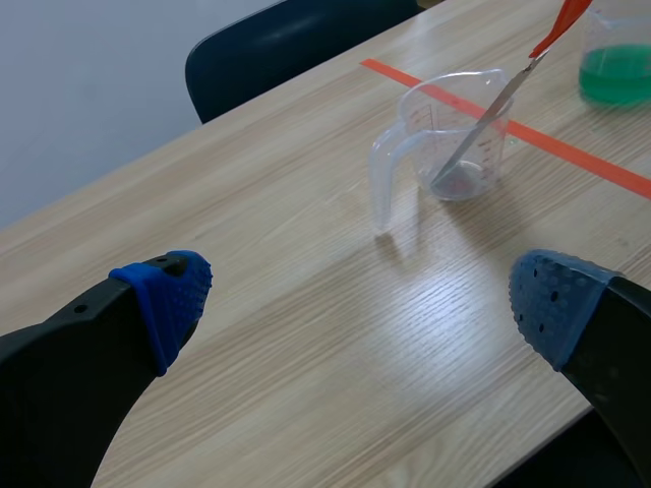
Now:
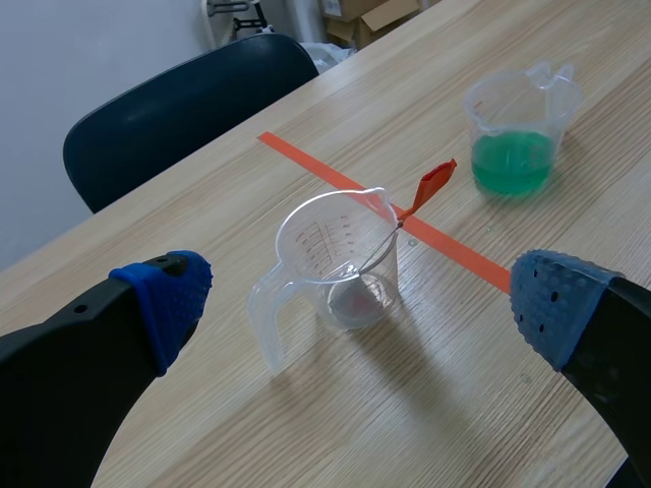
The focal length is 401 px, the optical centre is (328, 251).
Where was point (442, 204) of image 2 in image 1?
[545, 112]
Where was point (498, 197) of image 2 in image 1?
[605, 106]
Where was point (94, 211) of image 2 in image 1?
[203, 122]
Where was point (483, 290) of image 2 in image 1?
[584, 177]
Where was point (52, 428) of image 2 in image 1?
on the gripper
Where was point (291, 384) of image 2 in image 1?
[393, 241]
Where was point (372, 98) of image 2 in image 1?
[476, 29]
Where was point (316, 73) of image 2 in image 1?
[418, 12]
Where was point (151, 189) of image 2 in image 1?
[259, 103]
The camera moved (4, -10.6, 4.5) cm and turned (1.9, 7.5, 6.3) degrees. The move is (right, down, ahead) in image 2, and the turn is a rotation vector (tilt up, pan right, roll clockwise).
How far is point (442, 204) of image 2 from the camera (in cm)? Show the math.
Same point in image 1: (545, 112)
Lens distortion: small
Without the rotation = (545, 112) rotated by (-1.9, -7.5, -6.3) degrees = (465, 115)
Disparity in y = 115 - 204 = -89 px
Pixels from centre = 115 - 251 = -136 px
Depth = (focal length * move down - pixels from centre * move ahead) / disparity = (401 * (-10.6) - (-136) * 4.5) / (-89) = (-4250.6 - (-612)) / (-89) = -3638.6 / (-89) = 40.9 cm
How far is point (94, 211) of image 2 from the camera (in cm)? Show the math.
Same point in image 1: (203, 122)
Lens distortion: small
Without the rotation = (203, 122) rotated by (-1.9, -7.5, -6.3) degrees = (131, 148)
Disparity in y = 148 - 211 = -63 px
Pixels from centre = 148 - 251 = -103 px
Depth = (focal length * move down - pixels from centre * move ahead) / disparity = (401 * (-10.6) - (-103) * 4.5) / (-63) = (-4250.6 - (-463.5)) / (-63) = -3787.1 / (-63) = 60.1 cm
